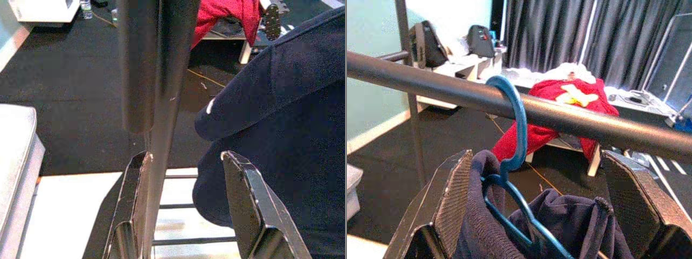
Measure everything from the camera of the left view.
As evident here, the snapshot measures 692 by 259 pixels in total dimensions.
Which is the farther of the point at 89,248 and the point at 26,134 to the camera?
the point at 26,134

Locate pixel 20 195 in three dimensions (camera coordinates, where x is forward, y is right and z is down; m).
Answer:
(0.623, -0.437, 0.189)

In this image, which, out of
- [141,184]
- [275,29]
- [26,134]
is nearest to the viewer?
[141,184]

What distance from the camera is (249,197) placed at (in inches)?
3.10

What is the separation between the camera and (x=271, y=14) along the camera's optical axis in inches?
38.36

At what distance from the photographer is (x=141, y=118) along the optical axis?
0.097 meters

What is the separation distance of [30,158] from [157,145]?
2.343ft

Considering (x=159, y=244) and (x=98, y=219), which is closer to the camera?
(x=98, y=219)

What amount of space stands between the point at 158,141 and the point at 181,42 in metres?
0.067

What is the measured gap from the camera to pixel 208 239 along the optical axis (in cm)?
71.4

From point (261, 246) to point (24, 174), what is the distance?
76.1 centimetres

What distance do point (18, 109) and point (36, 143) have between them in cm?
12.5

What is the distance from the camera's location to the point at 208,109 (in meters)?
0.363

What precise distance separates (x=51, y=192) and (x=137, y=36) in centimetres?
94.4

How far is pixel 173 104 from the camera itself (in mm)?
114

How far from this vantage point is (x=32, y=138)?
26.38 inches

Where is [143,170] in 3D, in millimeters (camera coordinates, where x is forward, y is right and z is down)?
(92, -13, 17)

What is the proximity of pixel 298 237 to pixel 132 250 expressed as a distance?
51 millimetres

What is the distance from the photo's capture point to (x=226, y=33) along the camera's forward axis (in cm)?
125.0

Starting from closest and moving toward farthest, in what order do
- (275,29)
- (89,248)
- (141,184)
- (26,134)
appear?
(89,248)
(141,184)
(26,134)
(275,29)

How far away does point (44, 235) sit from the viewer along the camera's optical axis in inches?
29.58

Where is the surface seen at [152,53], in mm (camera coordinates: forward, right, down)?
(80, -8, -27)

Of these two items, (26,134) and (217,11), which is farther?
(217,11)
